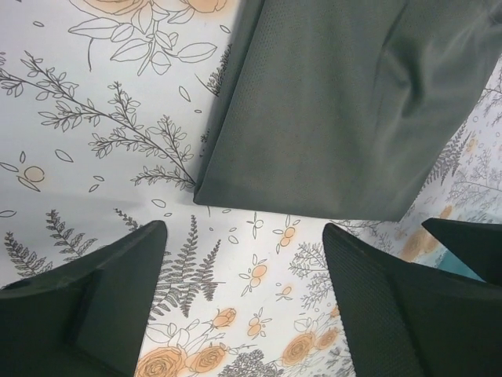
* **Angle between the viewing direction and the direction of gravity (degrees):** 39 deg
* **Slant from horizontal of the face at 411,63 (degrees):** 46 deg
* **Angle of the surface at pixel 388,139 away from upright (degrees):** 86 deg
